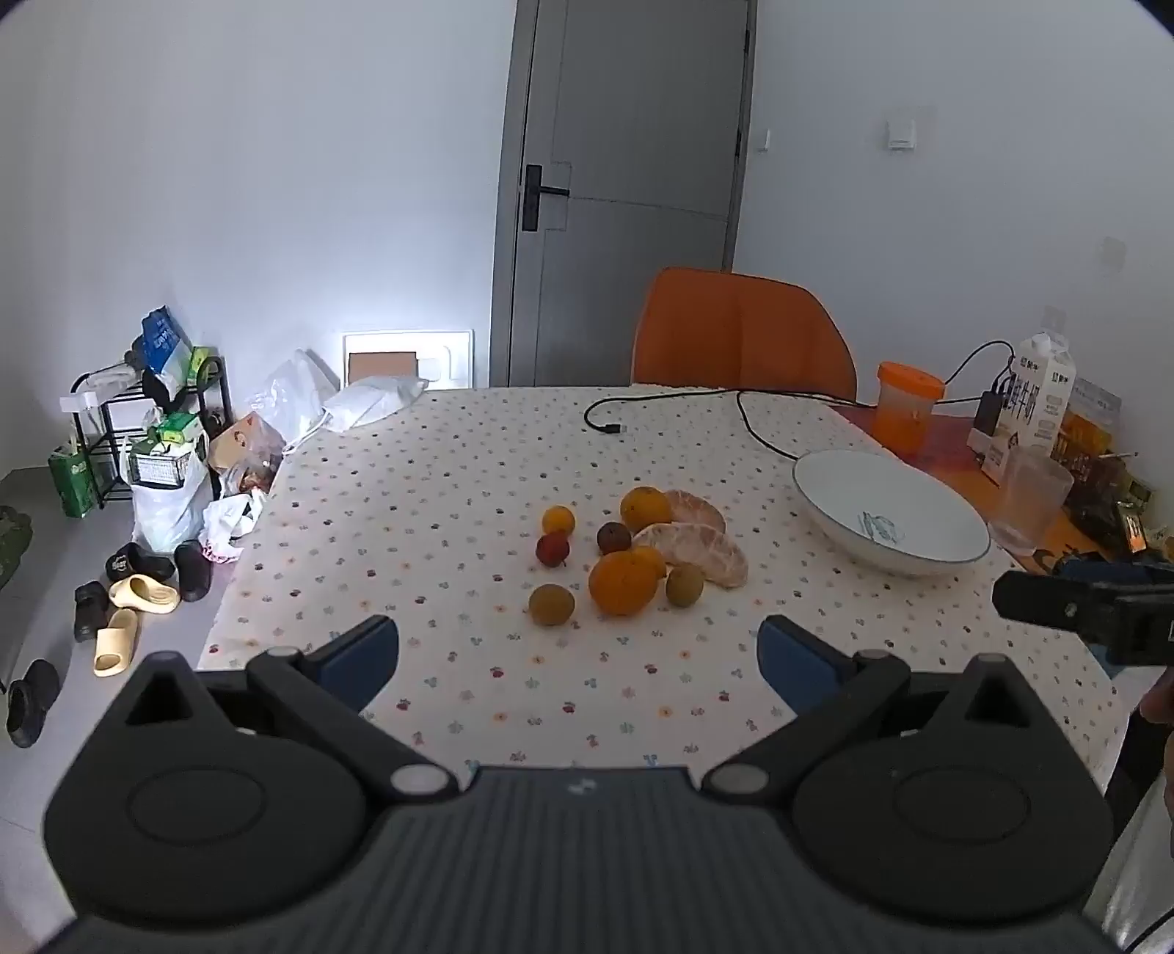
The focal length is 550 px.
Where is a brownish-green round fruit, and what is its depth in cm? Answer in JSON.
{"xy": [552, 604], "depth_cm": 32.7}
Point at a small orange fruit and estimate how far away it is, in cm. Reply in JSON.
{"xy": [621, 584], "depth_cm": 33.3}
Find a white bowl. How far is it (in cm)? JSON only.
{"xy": [882, 508], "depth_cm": 49.2}
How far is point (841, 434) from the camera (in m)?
0.68
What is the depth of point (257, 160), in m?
1.32
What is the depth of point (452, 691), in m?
0.28
